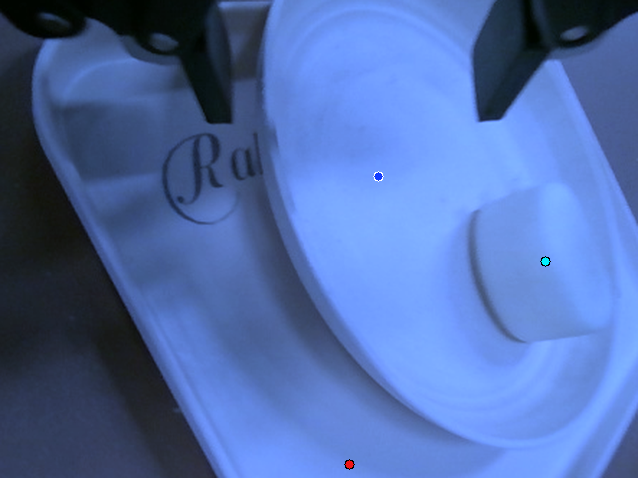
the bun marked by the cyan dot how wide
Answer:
1.9 in.
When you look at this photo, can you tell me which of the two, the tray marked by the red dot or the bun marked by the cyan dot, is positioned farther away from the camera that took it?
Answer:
The bun.
